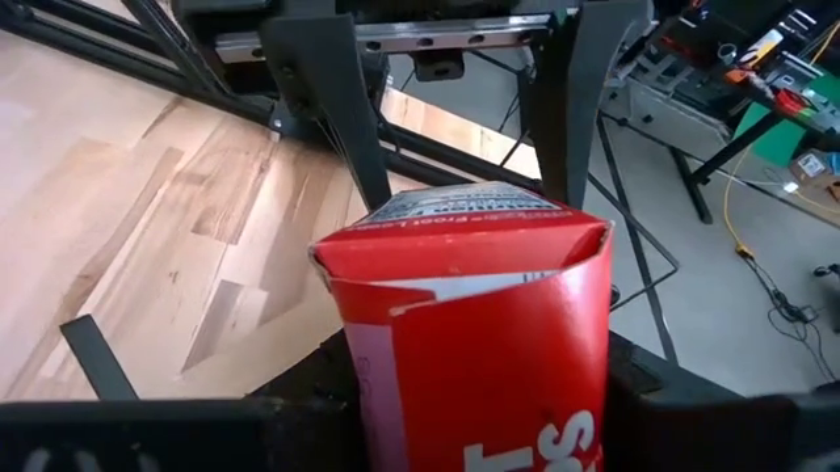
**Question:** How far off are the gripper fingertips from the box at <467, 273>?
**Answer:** Distance is 2 in.

